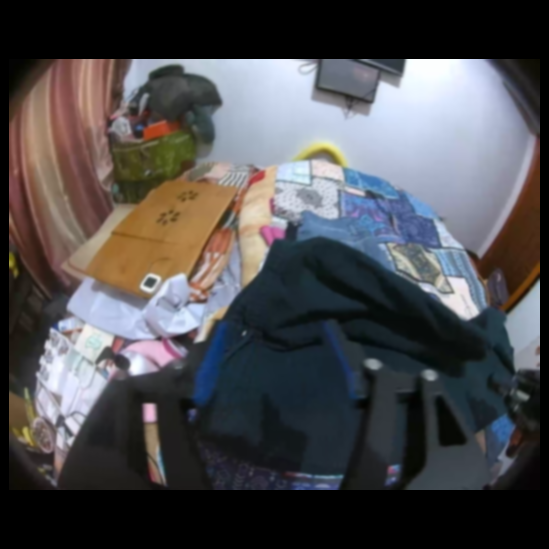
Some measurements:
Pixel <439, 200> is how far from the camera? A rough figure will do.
approx. 130 centimetres
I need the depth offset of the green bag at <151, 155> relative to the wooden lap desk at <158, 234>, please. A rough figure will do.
approx. 50 centimetres
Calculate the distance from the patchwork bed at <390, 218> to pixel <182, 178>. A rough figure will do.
approx. 92 centimetres
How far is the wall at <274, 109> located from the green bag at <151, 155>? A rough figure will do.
approx. 89 centimetres
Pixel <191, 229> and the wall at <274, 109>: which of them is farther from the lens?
the wall at <274, 109>
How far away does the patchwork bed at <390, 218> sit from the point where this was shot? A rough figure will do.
approx. 63 centimetres
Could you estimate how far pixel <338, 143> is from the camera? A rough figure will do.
approx. 121 centimetres
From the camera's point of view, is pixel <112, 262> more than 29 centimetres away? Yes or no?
yes
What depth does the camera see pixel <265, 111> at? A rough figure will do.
approx. 111 centimetres
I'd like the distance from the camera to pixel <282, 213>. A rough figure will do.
approx. 55 centimetres
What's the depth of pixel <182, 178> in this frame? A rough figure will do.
approx. 84 centimetres
